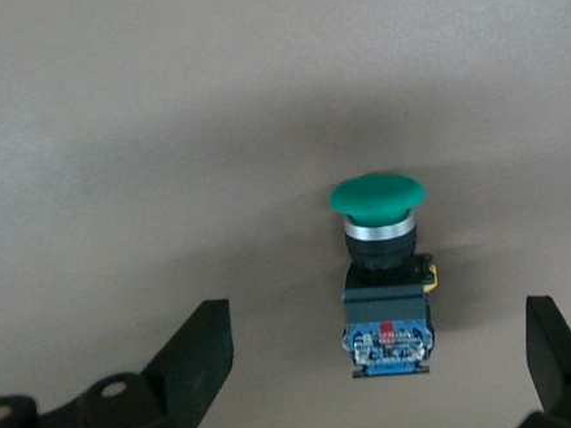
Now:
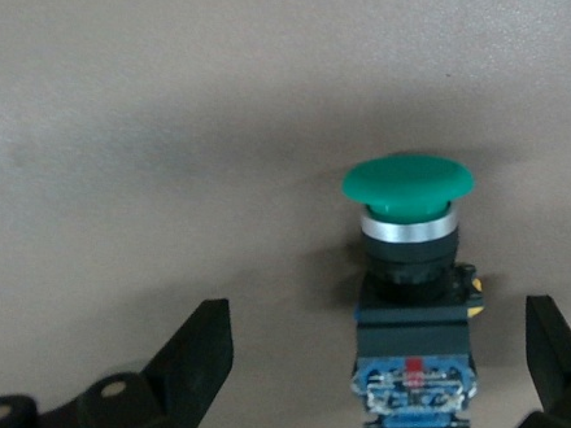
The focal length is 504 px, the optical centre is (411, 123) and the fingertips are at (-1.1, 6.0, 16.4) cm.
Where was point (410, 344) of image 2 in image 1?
[383, 313]
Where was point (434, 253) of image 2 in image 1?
[397, 247]
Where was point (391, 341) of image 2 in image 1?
[369, 311]
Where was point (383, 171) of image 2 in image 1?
[358, 189]
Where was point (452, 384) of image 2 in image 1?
[414, 341]
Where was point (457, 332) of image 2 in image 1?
[417, 303]
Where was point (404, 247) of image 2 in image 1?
[375, 243]
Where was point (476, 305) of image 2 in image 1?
[431, 283]
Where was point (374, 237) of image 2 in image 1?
[352, 237]
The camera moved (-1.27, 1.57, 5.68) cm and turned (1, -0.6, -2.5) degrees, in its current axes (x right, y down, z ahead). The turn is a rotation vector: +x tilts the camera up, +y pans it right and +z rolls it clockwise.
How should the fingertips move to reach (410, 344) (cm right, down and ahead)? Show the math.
Same point in image 1: (383, 313)
Lens distortion: small
Corrected for the turn = (383, 313) rotated by (-1, 0.6, 2.5) degrees = (380, 322)
Parallax in x = 380 − 410 = -30 px
Pixels from centre = 380 − 411 = -31 px
Depth = (focal length × move right − pixels from centre × move ahead) / parallax = (504 × (-1.27) − (-31) × 5.68) / (-30) = (-640.08 − (-176.08)) / (-30) = -464 / (-30) = 15.5 cm
Right of the camera = (x − centre x) × depth / focal length = (410 − 411) × 15.5 / 504 = 0.0 cm
Down from the camera = (y − centre y) × depth / focal length = (344 − 123) × 15.5 / 504 = 6.8 cm
From the fingertips = (right, down, depth) − fingertips = (0.0, 6.8, 15.5) − (-1.1, 6.0, 16.4) = (1.1, 0.8, -0.9) cm
Between the fingers? yes
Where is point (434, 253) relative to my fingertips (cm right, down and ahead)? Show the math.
Same point in image 1: (397, 247)
Lens distortion: small
Corrected for the turn = (397, 247) rotated by (-1, 0.6, 2.5) degrees = (397, 256)
Parallax in x = 397 − 434 = -37 px
Pixels from centre = 397 − 411 = -14 px
Depth = (focal length × move right − pixels from centre × move ahead) / parallax = (504 × (-1.27) − (-14) × 5.68) / (-37) = (-640.08 − (-79.52)) / (-37) = -560.56 / (-37) = 15.2 cm
Right of the camera = (x − centre x) × depth / focal length = (434 − 411) × 15.2 / 504 = 0.7 cm
Down from the camera = (y − centre y) × depth / focal length = (253 − 123) × 15.2 / 504 = 3.9 cm
From the fingertips = (right, down, depth) − fingertips = (0.7, 3.9, 15.2) − (-1.1, 6.0, 16.4) = (1.8, -2.1, -1.2) cm
Between the fingers? no
